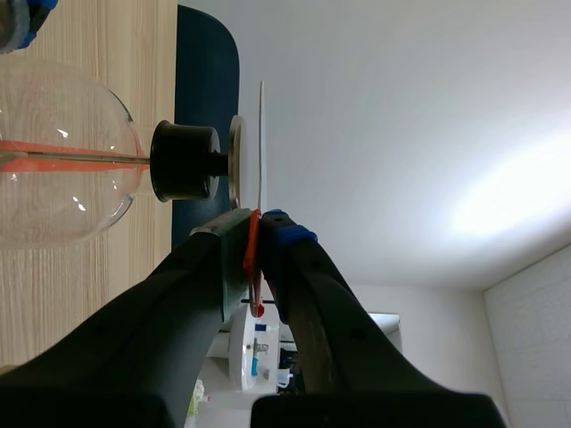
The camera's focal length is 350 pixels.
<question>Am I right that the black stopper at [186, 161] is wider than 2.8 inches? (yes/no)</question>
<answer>No</answer>
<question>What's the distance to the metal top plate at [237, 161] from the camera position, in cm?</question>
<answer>Somewhere near 15.1 centimetres.</answer>
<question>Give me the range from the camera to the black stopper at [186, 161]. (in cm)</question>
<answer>Roughly 15.6 centimetres.</answer>
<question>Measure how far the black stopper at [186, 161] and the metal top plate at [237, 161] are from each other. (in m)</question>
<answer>The distance is about 0.024 metres.</answer>
